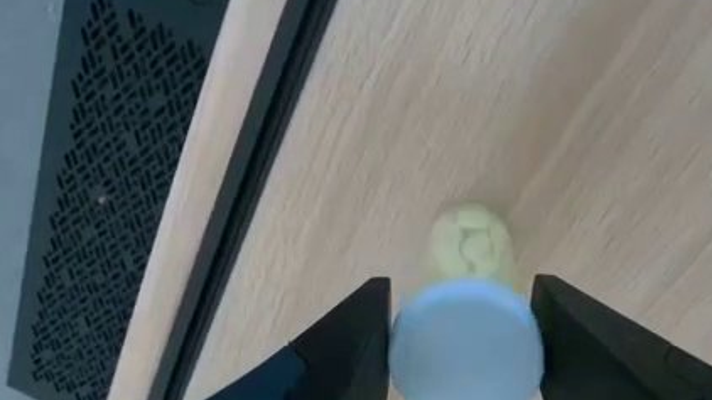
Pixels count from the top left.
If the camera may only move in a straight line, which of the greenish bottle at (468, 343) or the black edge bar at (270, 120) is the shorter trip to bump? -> The greenish bottle
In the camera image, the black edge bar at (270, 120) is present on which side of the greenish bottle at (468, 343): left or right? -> Left
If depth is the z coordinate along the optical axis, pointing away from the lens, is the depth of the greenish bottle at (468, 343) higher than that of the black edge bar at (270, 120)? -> No
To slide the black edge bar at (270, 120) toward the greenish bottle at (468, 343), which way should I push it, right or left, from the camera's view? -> Right
